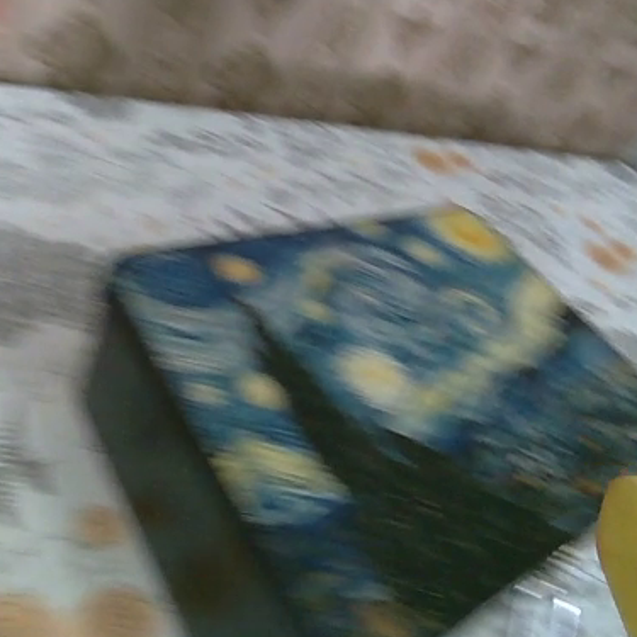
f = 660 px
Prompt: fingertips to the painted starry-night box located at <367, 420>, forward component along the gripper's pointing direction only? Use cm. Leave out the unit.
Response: 13.4

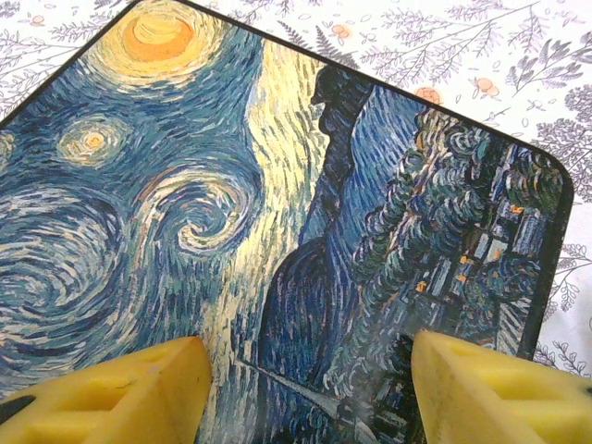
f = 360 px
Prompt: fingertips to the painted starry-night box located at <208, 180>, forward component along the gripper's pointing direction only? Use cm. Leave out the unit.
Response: 3.7

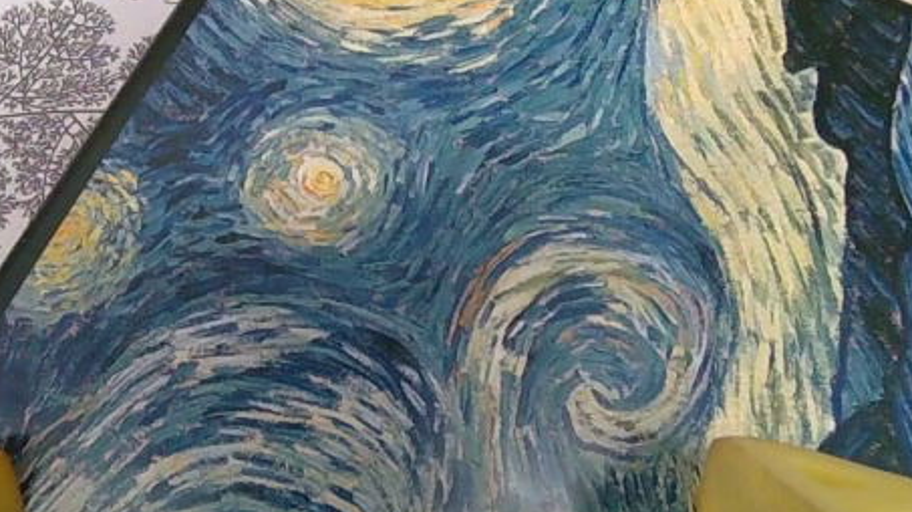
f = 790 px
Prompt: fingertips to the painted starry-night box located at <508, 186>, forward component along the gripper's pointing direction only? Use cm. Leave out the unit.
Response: 3.1

